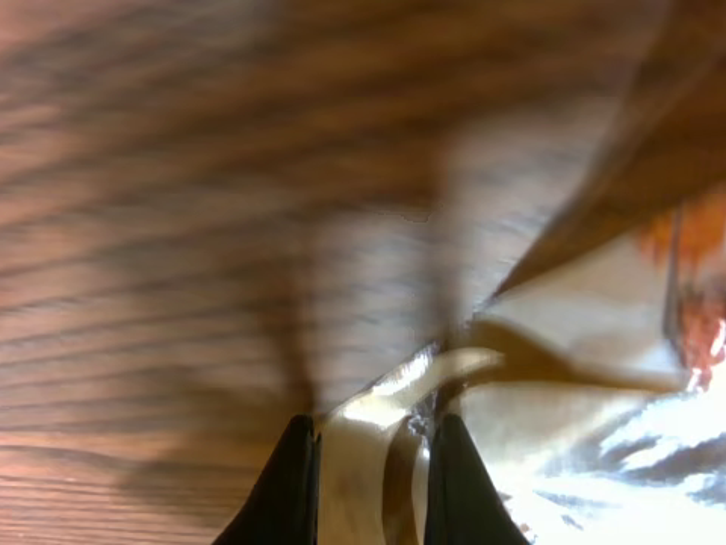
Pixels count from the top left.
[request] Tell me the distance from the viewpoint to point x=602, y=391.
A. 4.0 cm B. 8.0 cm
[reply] B.
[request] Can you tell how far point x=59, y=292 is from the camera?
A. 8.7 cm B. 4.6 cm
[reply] A.
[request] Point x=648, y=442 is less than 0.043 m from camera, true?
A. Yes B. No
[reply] B.
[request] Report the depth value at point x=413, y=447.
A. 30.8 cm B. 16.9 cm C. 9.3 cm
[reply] C.
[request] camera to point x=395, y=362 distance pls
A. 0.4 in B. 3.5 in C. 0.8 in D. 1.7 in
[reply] B.
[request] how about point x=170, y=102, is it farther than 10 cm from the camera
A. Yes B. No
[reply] B.
